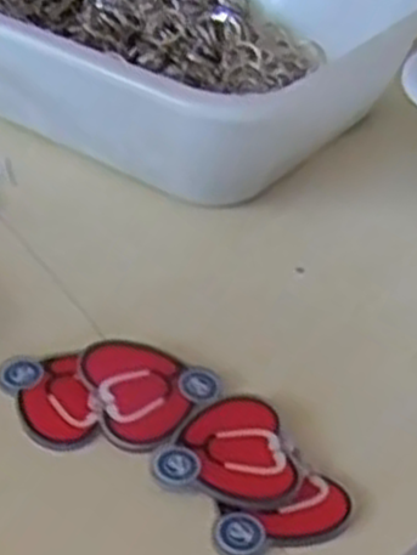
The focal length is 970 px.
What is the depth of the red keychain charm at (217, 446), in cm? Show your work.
Edges: (152, 464), (298, 464)
Actual size ≈ 5.4 cm
Size in the image = 298 - 152 = 146 px
Distance from the camera = focal length * actual size / size in the image = 970 * 5.4 / 146 = 35.9 cm
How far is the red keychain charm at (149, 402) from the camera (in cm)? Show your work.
Edges: (83, 382), (219, 382)
Actual size ≈ 5.3 cm
Size in the image = 219 - 83 = 136 px
Distance from the camera = focal length * actual size / size in the image = 970 * 5.3 / 136 = 37.8 cm
